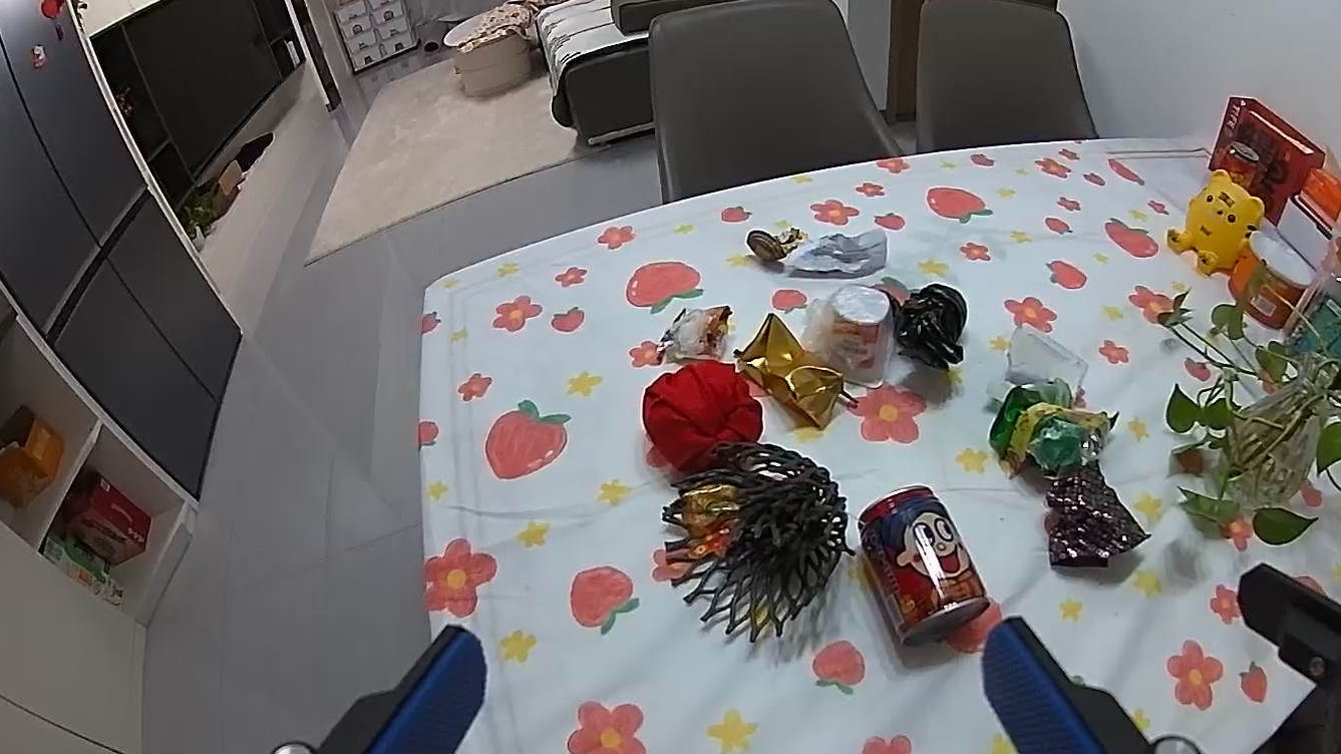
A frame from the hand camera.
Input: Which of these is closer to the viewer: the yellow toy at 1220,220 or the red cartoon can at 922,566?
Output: red cartoon can
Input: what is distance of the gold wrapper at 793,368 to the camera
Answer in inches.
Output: 20
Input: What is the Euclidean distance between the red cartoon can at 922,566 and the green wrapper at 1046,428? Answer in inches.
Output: 6
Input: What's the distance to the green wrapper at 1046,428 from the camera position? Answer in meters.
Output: 0.42
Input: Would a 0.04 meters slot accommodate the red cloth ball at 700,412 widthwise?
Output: no
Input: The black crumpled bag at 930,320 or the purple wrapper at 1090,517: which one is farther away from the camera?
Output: black crumpled bag
